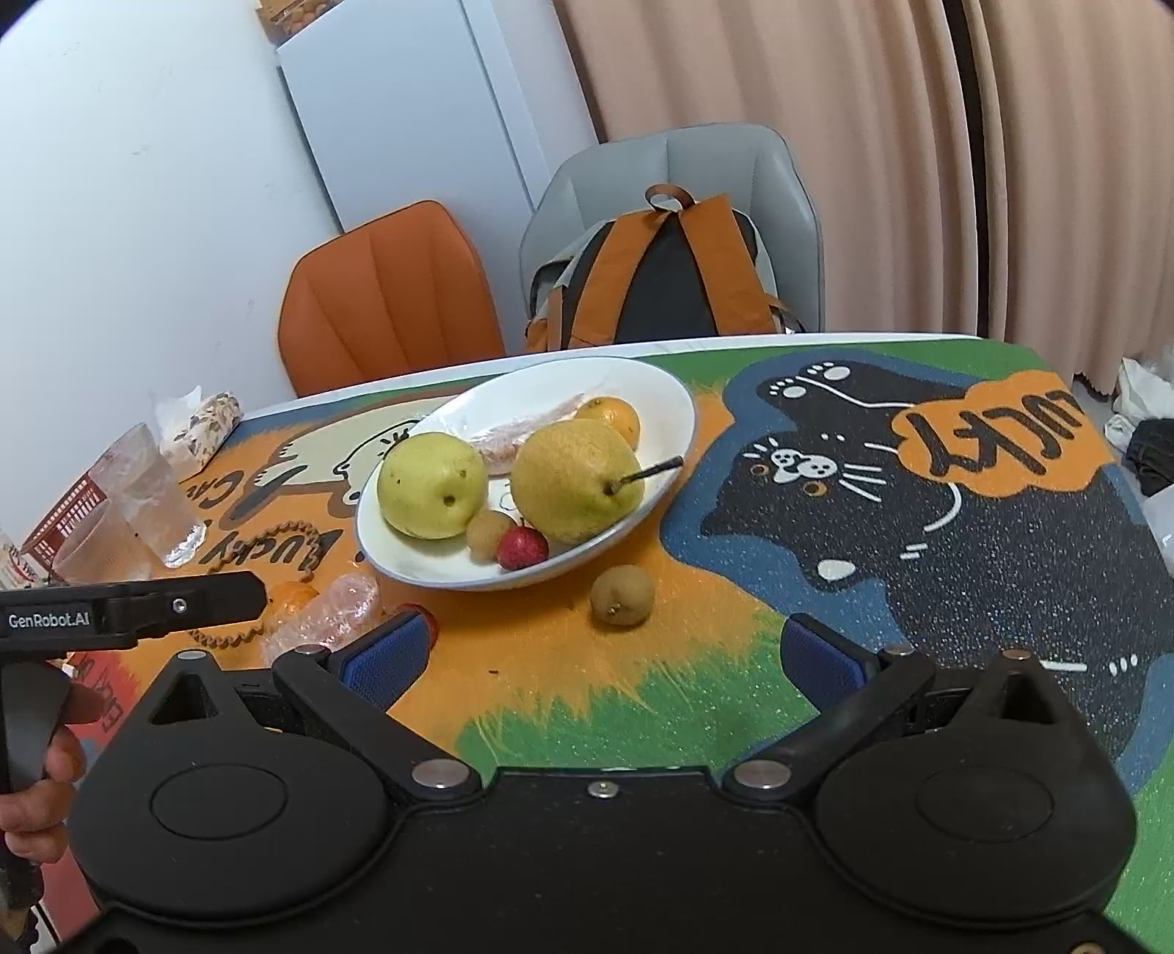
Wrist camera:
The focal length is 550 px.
Prompt: Width across the kiwi at (621, 591), please. [inches] Digits only.
Response: 1.1

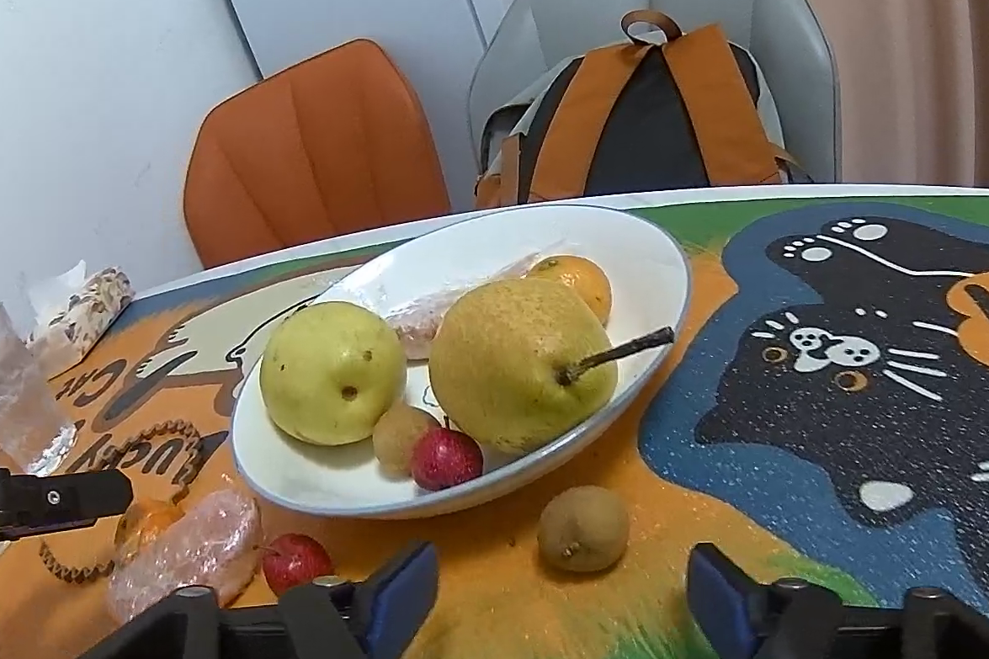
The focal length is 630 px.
Prompt: Width across the small brown round fruit at (582, 528), please. [inches] Digits only.
Response: 1.1

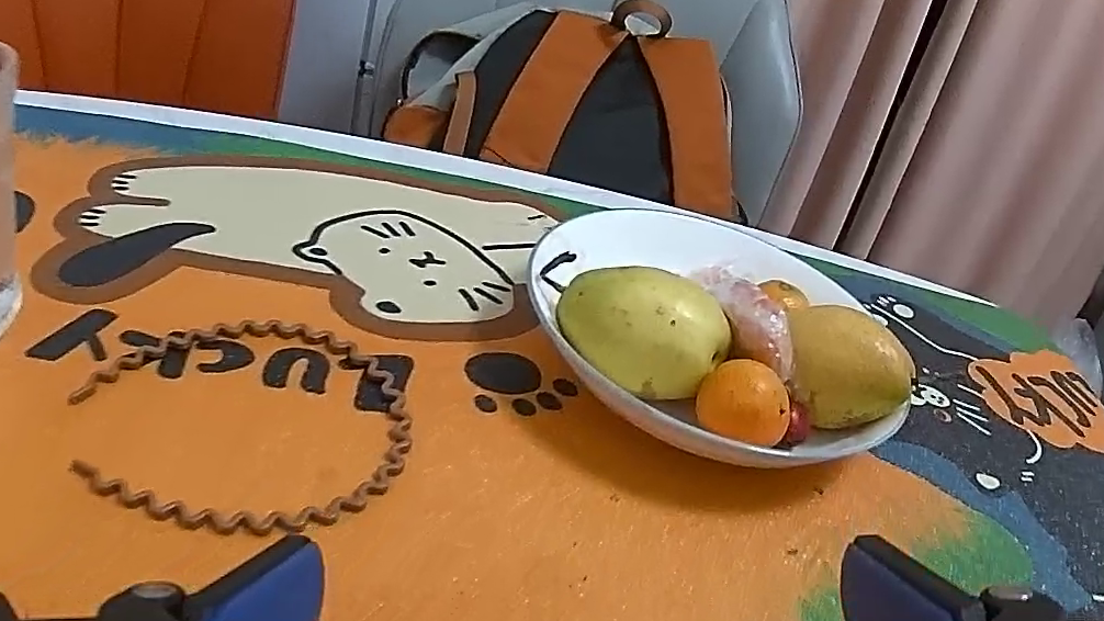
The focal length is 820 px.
Prompt: Width across the orange at (743, 397), please. [inches] Digits only.
Response: 1.6

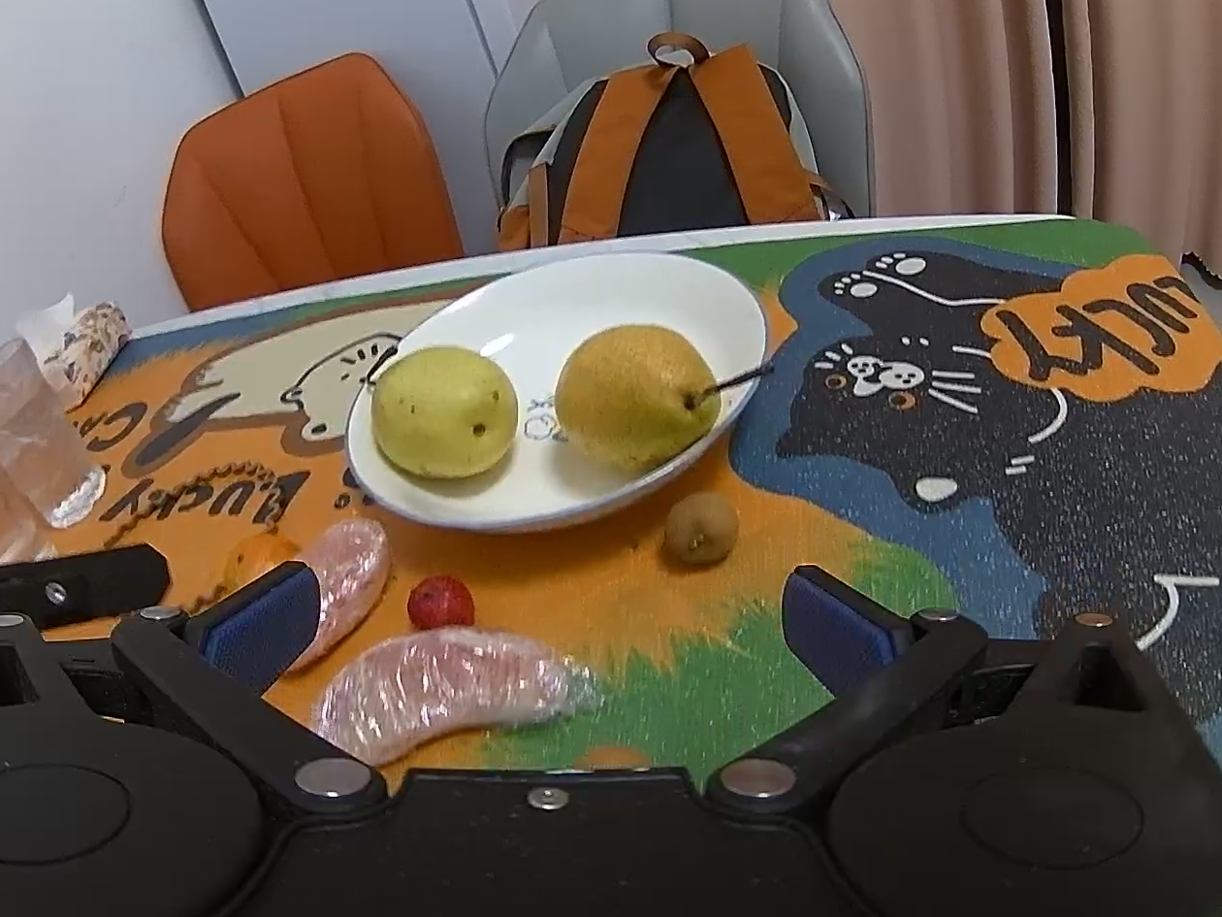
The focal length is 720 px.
Prompt: Width across the small round brown fruit at (701, 523), please. [inches] Digits only.
Response: 1.1

